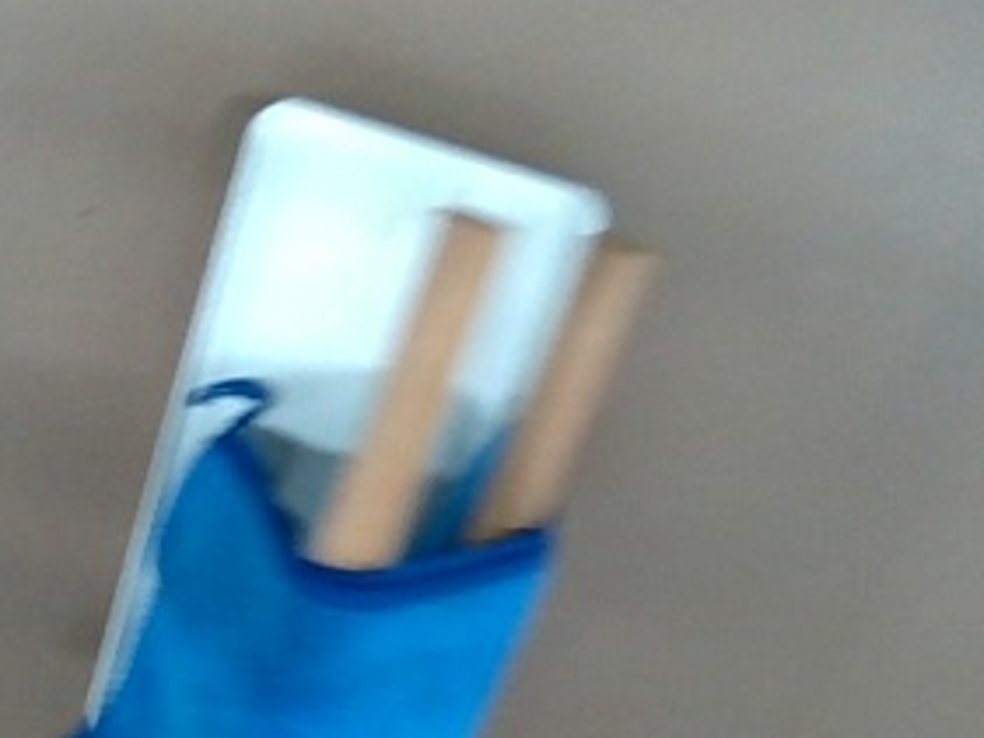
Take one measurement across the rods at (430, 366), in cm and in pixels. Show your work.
Actual size ≈ 8.0 cm
Edges: (347, 565), (489, 226)
Size in the image = √((489 - 347)² + (565 - 226)²) = 368 px
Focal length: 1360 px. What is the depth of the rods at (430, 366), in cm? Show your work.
Distance from the camera = focal length × actual size / size in the image = 1360 × 8.0 / 368 = 29.6 cm
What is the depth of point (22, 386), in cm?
41.1
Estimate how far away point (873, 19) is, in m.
0.400
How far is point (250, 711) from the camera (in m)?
0.318
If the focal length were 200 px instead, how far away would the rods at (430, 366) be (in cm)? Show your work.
Distance from the camera = focal length × actual size / size in the image = 200 × 8.0 / 368 = 4.3 cm
